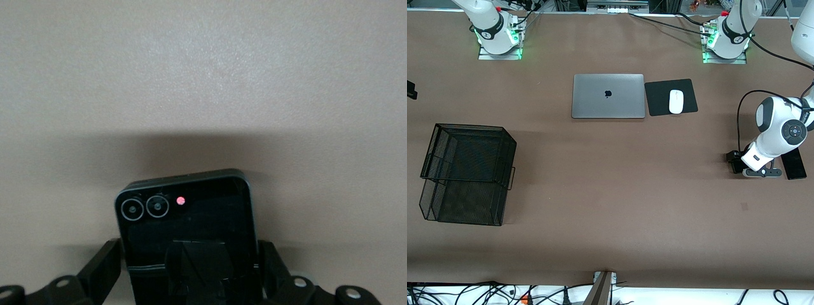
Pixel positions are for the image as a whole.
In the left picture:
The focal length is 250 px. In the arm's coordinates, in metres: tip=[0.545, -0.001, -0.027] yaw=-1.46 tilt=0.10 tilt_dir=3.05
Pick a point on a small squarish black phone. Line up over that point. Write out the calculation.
Small squarish black phone: pixel (188, 232)
Going straight down, the gripper lands at: (190, 248)
Error right in the picture ≈ 0.002 m
Error up in the picture ≈ 0.029 m
Picture right, in the arm's axes = (cos(yaw), sin(yaw)) = (cos(-1.46), sin(-1.46)) = (0.111, -0.994)
Picture up, in the arm's axes = (-sin(yaw), cos(yaw)) = (0.994, 0.111)
Move = error right × picture right + error up × picture up = 0.002 × (0.111, -0.994) + 0.029 × (0.994, 0.111) = (0.029, 0.001) m
Goal = tip + move = (0.545, -0.001) + (0.029, 0.001) = (0.574, 0.000) m
Length of the move = √(0.029² + 0.001²) = 0.029 m
Lined up before the move (within 0.02 m)? 0.029 ≥ 0.02, so no
